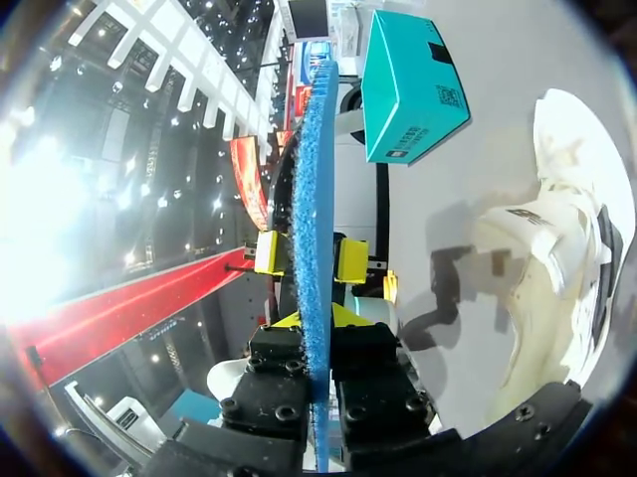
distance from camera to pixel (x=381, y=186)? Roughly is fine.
251 centimeters
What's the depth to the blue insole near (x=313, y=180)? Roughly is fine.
5 centimeters
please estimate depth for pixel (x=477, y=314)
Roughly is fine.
26 centimeters
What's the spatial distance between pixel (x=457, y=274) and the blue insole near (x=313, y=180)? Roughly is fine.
41 centimeters
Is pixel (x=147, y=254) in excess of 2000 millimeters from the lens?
yes
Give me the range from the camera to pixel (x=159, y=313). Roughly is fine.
355 centimeters
